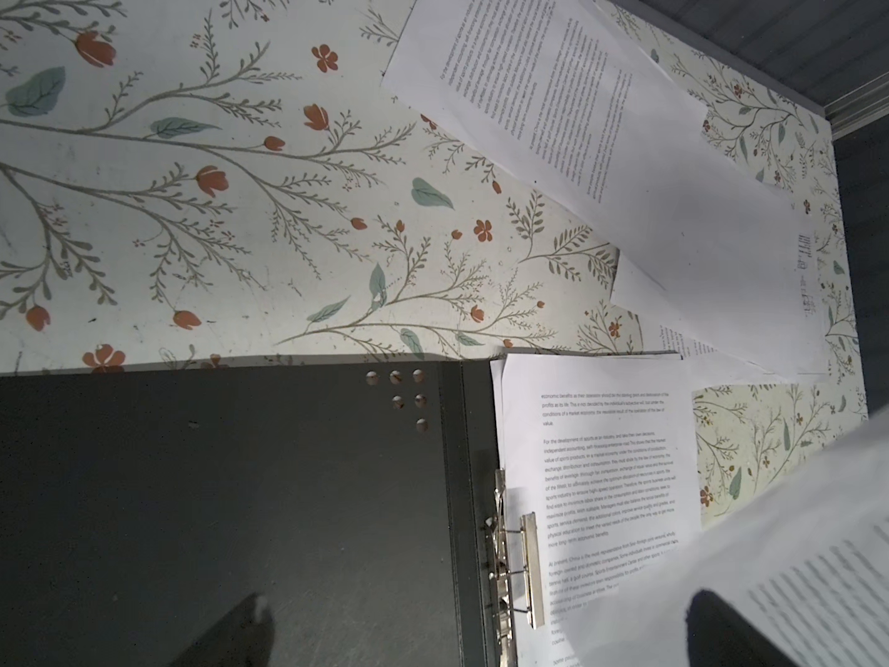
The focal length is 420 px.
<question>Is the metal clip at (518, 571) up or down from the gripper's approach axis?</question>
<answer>down</answer>
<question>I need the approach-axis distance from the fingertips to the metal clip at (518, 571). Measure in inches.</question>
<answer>5.2</answer>
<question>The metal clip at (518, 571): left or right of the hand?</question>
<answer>right</answer>
